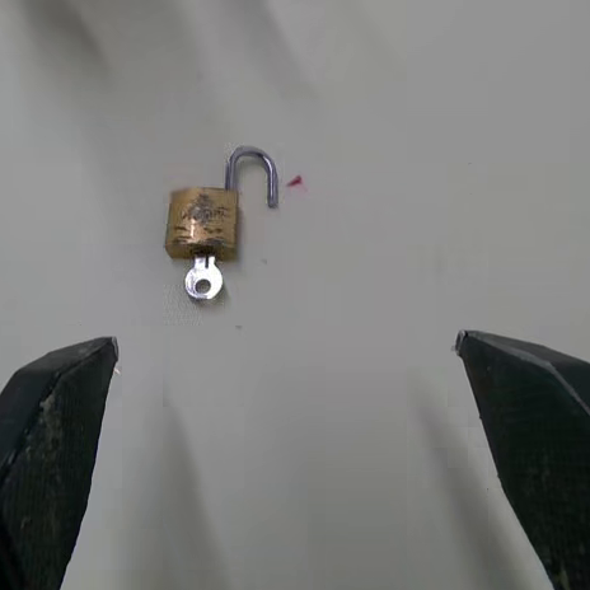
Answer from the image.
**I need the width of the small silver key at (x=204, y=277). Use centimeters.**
1.2 centimeters

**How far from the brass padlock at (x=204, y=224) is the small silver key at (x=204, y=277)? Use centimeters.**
1.7 centimeters

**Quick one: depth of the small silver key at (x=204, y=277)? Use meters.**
0.165 meters

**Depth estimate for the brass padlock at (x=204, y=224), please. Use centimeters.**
16.4 centimeters

